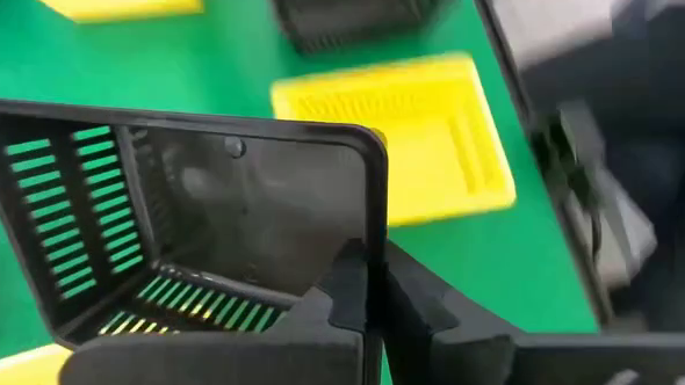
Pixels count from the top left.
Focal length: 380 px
Tell me the distance from the camera to the basket near <194, 226>.
[A] 31.4 cm
[B] 15.9 cm
Answer: [B]
What distance is the spot at pixel <441, 320> from the camera at?
[A] 6.2 cm
[B] 3.2 cm
[C] 1.6 cm
Answer: [A]
Which is closest to the camera between the spot at pixel <262, 176> and the spot at pixel <563, 267>?
[A] the spot at pixel <262, 176>
[B] the spot at pixel <563, 267>
Answer: [A]
Identify whichever of the spot at pixel <568, 219> and the spot at pixel <181, 246> lies farther from the camera.
[A] the spot at pixel <181, 246>
[B] the spot at pixel <568, 219>
Answer: [B]
For this image, determine the depth of the spot at pixel <262, 102>.
[A] 68.3 cm
[B] 33.9 cm
[C] 137.5 cm
Answer: [B]
distance from camera to the spot at pixel <84, 23>?
[A] 35.9 cm
[B] 19.9 cm
Answer: [A]
